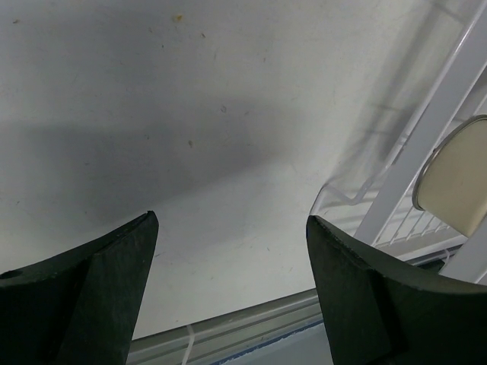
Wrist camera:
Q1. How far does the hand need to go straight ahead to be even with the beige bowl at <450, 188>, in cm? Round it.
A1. 4 cm

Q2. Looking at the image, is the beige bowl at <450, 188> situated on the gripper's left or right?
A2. Right

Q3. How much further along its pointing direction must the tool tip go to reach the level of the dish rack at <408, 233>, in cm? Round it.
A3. 5 cm

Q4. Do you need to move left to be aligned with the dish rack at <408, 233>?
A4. No

